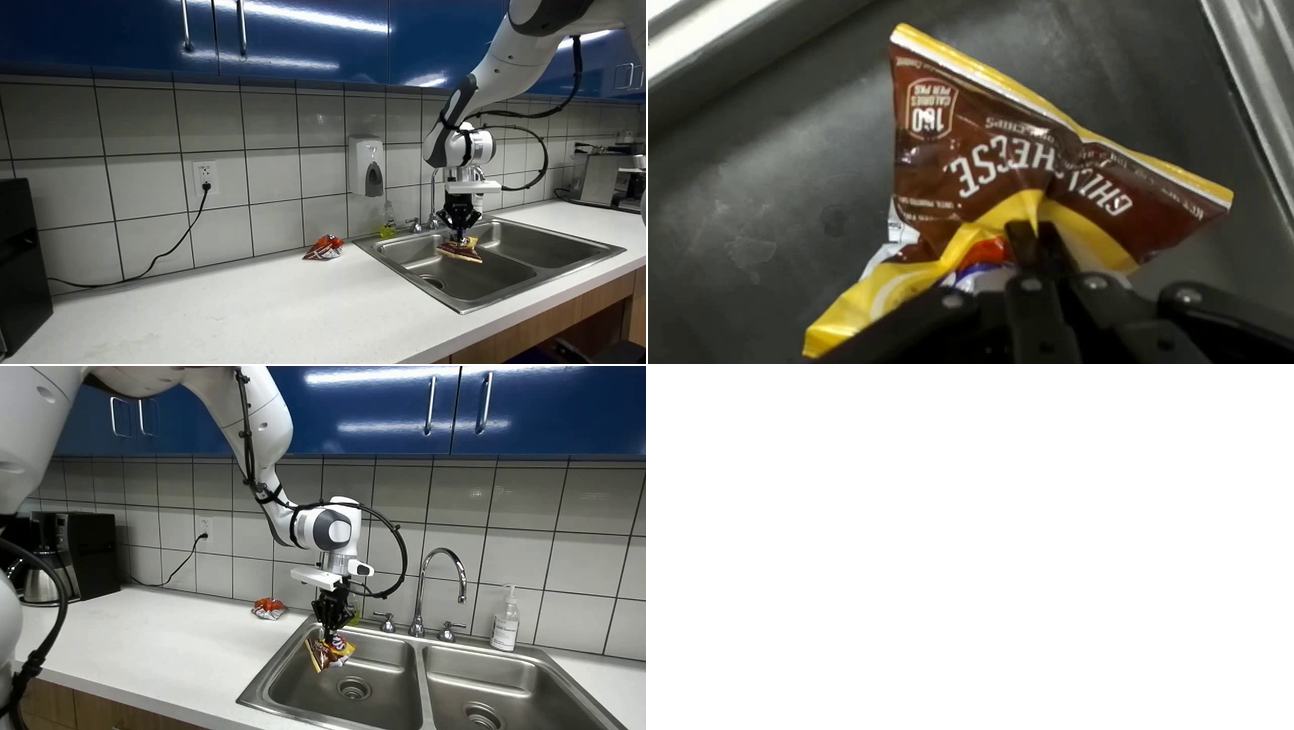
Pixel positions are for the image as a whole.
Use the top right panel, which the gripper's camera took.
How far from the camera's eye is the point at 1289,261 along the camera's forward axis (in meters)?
0.31

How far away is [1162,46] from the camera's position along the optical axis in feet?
1.04

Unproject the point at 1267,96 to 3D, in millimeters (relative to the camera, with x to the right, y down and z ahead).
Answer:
(136, -39, 274)

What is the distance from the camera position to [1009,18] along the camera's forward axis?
37.7cm

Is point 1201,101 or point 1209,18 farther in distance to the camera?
point 1201,101

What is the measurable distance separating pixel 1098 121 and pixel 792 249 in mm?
235

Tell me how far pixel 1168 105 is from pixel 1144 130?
40 millimetres

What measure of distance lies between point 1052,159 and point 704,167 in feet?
0.99

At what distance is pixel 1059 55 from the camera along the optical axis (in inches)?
15.11

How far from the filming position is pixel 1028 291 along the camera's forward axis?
118mm

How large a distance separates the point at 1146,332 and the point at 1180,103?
25.9 centimetres

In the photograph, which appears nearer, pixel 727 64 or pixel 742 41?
pixel 742 41

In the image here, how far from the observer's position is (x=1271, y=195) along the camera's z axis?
11.55 inches

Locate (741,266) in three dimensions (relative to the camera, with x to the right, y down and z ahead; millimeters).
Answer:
(-169, 61, 402)

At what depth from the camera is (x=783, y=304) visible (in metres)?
0.41

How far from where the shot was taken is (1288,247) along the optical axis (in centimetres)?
30.4

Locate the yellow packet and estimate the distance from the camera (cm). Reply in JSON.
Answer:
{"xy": [1008, 166], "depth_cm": 16.5}

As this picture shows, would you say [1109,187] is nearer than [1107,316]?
No
